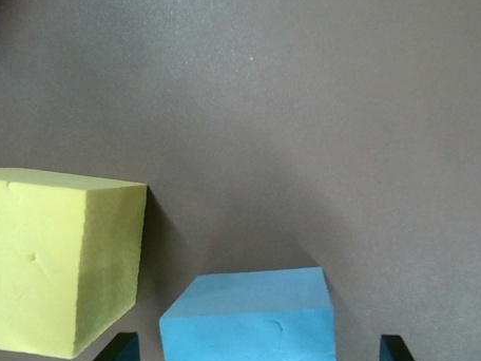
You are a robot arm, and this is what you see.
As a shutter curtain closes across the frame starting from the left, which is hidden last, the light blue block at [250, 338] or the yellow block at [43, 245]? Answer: The light blue block
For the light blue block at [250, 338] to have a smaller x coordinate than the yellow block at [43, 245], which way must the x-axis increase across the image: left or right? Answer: Left
